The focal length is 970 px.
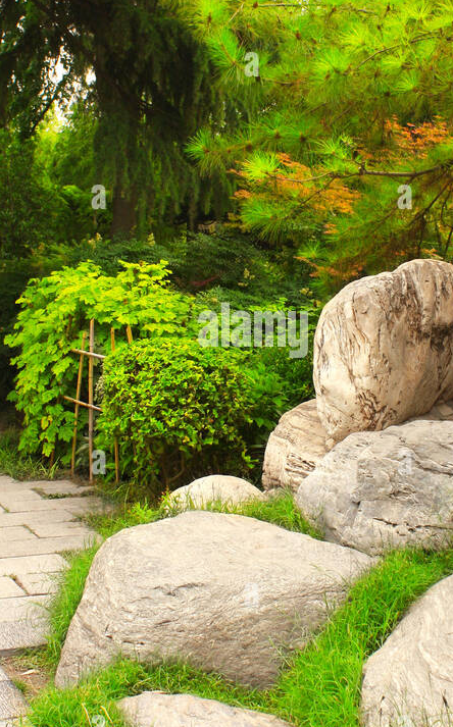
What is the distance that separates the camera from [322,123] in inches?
242

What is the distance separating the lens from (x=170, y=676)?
3751 millimetres

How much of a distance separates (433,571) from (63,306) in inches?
173

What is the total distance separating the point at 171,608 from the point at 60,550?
2140 millimetres

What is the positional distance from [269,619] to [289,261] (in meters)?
6.39

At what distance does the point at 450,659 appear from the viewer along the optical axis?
10.9 feet

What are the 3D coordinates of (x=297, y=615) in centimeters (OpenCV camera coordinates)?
(29, 102, 390)

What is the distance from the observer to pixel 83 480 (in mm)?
7873

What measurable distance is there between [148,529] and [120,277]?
3736 mm

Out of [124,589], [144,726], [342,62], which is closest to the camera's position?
[144,726]

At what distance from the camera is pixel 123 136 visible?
30.2ft

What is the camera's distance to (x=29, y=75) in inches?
424

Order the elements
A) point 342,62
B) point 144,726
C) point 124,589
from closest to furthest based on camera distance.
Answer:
1. point 144,726
2. point 124,589
3. point 342,62

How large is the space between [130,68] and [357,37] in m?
4.53

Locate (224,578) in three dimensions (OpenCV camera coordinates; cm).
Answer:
(-1, 88, 396)

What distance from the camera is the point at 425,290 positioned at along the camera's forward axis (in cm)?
570

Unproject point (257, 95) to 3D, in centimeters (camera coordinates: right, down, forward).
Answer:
(20, -170, 617)

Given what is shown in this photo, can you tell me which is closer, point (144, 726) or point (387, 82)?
point (144, 726)

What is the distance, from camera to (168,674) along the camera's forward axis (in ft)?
12.3

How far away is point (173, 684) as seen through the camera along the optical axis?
3719 mm

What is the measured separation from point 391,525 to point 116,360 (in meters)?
2.87

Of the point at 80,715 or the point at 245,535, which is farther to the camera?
the point at 245,535
